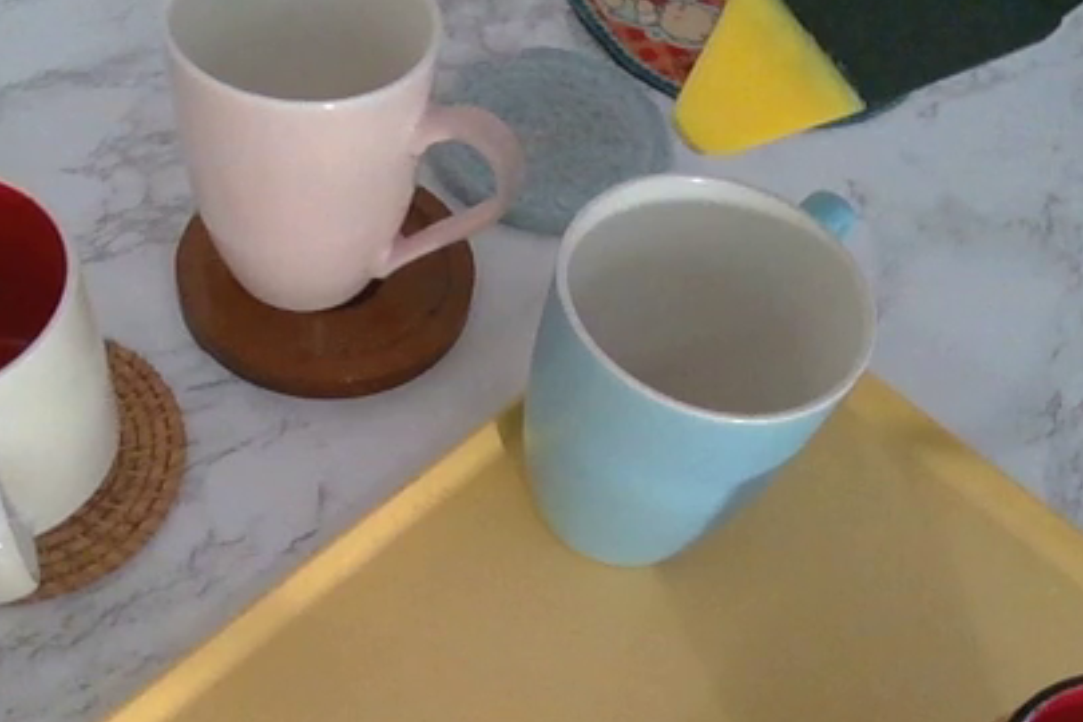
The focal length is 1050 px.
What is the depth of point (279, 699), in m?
0.307
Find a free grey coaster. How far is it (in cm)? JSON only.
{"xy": [573, 127], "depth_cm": 44.3}
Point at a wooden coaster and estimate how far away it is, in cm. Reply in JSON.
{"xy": [346, 322], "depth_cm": 37.4}
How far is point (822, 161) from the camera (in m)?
0.454
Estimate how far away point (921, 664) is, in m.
0.331
